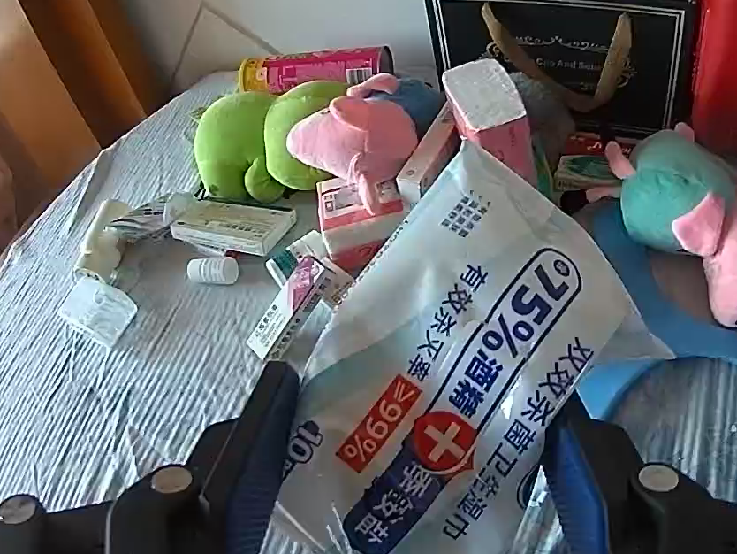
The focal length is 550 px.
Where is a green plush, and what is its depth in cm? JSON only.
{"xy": [240, 137], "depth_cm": 57.1}
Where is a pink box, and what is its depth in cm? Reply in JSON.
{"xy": [490, 113], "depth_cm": 41.4}
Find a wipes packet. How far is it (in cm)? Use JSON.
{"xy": [417, 457], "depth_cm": 9.8}
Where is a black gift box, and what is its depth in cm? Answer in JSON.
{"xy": [554, 18], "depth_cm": 50.3}
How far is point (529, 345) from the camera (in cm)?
10.3
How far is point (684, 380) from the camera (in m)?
0.389
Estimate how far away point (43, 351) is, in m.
0.523
